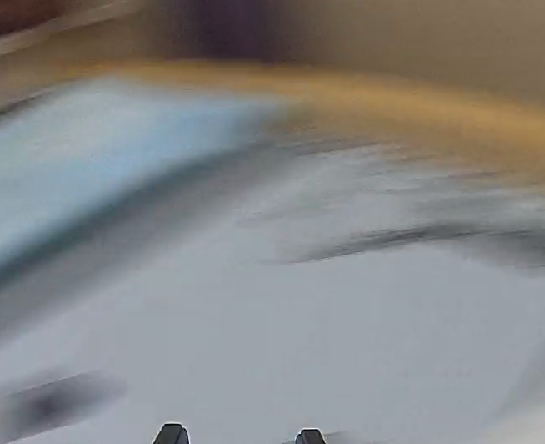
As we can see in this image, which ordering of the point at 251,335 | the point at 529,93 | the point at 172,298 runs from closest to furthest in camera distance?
the point at 251,335 → the point at 172,298 → the point at 529,93

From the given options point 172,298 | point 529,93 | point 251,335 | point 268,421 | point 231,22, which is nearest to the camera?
point 268,421

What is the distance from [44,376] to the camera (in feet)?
1.15

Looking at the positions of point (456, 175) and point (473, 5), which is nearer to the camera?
point (456, 175)

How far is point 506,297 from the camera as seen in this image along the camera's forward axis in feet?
1.12

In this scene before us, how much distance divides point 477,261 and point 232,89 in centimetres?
41.2

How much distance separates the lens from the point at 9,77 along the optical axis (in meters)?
1.11

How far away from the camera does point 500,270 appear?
366 mm

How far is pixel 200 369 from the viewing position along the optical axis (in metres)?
0.33

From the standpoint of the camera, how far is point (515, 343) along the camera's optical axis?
1.005 ft

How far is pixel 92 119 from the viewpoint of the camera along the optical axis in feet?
2.33

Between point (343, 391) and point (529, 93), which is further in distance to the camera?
point (529, 93)

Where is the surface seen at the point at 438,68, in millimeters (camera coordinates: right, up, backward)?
(270, 253, -980)

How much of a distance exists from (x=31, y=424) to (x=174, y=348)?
0.309ft

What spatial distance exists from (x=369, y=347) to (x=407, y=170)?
0.22 m

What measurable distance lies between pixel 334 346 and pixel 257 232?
154mm

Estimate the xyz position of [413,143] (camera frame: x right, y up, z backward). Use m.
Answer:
(0.125, 0.071, -0.546)

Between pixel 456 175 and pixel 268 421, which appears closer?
pixel 268 421

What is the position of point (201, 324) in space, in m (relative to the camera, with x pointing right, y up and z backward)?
(-0.043, -0.061, -0.373)

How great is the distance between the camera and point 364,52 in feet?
3.52

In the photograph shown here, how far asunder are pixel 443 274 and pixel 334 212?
119 millimetres

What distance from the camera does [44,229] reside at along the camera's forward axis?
20.33 inches

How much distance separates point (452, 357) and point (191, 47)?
0.91 m
